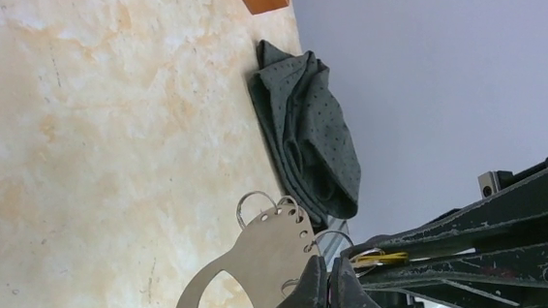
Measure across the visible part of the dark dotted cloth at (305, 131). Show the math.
True span ≈ 24.0 cm
Endpoints: (278, 49), (333, 216)
Apparent span = √((333 - 278)² + (216 - 49)²) = 176 px
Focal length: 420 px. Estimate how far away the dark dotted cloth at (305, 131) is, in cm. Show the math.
Depth = focal length · true span / apparent span = 420 · 24.0 / 176 = 57.3 cm
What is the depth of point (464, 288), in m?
0.176
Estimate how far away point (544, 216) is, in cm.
15.2
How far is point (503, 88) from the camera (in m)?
0.685
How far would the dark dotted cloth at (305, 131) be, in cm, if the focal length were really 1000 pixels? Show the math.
Depth = focal length · true span / apparent span = 1000 · 24.0 / 176 = 136.4 cm
